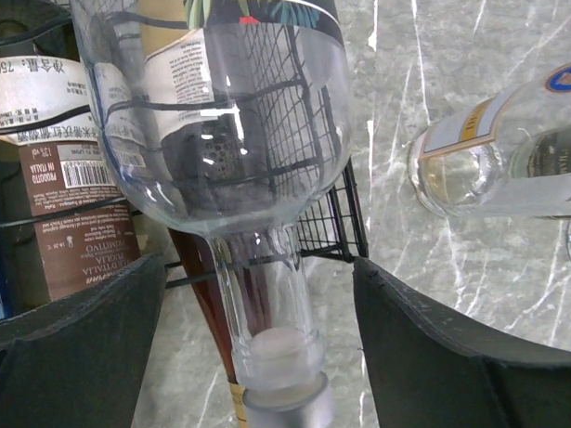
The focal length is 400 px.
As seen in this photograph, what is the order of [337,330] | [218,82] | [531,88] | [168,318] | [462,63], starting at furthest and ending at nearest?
[462,63]
[337,330]
[168,318]
[531,88]
[218,82]

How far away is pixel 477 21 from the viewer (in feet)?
1.242

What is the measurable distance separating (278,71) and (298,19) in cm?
1.6

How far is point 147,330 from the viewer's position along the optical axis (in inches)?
5.09

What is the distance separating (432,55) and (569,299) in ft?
0.894

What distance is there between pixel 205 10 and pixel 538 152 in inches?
8.39

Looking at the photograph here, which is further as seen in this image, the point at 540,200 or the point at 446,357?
the point at 540,200

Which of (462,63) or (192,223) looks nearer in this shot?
(192,223)

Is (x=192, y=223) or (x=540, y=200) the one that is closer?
(x=192, y=223)

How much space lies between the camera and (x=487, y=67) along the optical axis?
1.247 feet

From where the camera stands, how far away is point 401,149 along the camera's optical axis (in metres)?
0.349

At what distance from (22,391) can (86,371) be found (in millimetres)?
23

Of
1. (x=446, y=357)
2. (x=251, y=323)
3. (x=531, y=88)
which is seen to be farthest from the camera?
(x=531, y=88)

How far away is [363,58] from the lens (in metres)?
0.342

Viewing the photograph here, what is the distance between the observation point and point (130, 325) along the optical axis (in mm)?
114

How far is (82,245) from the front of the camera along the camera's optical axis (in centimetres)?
19.9

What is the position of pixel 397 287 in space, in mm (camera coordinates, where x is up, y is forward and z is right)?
(-20, 110, 31)

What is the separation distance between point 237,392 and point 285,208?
166 mm

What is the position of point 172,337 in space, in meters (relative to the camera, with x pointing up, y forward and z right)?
(-0.089, 0.287, -0.082)

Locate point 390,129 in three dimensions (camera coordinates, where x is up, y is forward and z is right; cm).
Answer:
(7.2, 34.7, 9.0)

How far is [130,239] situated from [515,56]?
38.9 centimetres

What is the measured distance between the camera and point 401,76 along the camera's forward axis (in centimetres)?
35.2

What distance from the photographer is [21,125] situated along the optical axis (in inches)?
7.57
